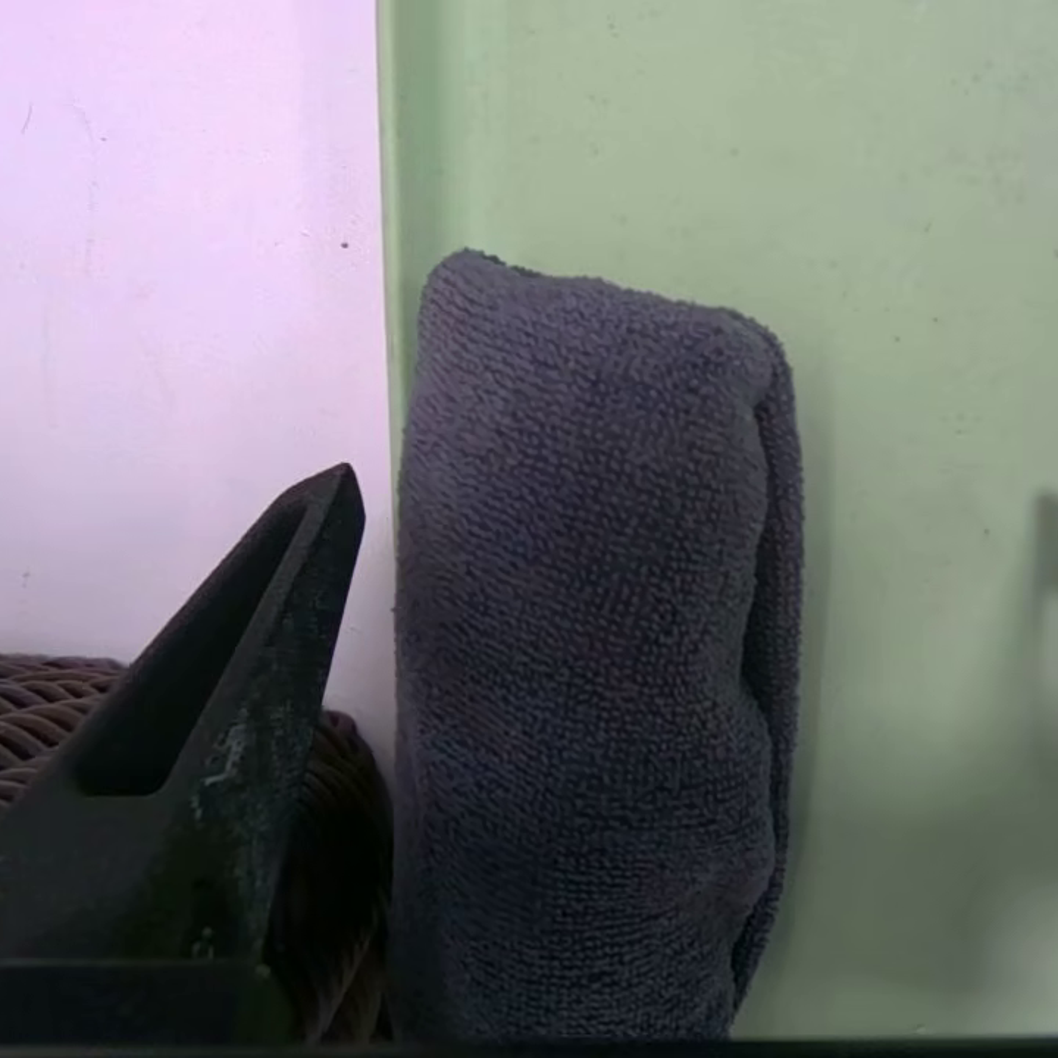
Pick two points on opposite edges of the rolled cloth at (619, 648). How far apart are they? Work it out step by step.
Physical span: about 5.2 cm
Opposite edges: (397, 644), (799, 652)
Apparent span = sqrt((799 - 397)^2 + (652 - 644)^2) = 402 px
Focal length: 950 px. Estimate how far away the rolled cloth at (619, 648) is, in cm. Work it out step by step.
Depth = focal length * physical span / apparent span = 950 * 5.2 / 402 = 12.3 cm
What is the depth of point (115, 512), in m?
0.20
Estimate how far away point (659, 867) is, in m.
0.12
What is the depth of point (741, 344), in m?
0.11
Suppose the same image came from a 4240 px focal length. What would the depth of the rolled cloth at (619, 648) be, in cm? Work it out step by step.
Depth = focal length * physical span / apparent span = 4240 * 5.2 / 402 = 54.8 cm
